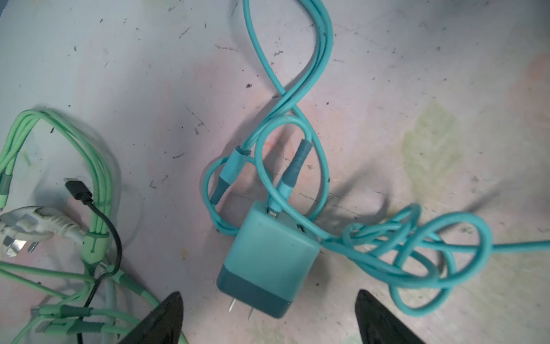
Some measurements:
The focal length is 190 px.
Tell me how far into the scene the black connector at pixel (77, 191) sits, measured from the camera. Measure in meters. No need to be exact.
0.14 m.
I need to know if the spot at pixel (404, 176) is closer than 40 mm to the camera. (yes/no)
No.
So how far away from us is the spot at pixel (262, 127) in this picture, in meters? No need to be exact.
0.11 m.
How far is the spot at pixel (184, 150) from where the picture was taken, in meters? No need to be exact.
0.14 m.
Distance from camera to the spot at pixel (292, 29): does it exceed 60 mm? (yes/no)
Yes.
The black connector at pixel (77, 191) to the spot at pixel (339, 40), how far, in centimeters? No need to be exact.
20 cm.
